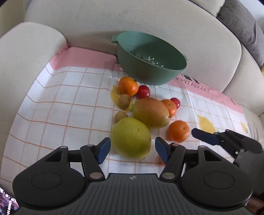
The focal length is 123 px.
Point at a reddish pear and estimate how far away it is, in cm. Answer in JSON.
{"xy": [151, 112], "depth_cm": 21.3}
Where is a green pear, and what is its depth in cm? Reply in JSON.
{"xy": [131, 138], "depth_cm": 17.2}
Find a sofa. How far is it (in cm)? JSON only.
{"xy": [148, 21], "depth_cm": 31.2}
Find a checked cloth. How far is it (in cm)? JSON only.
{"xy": [66, 102], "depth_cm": 22.6}
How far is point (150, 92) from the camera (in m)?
0.276
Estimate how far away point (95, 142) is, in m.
0.202
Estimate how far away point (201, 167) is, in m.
0.061
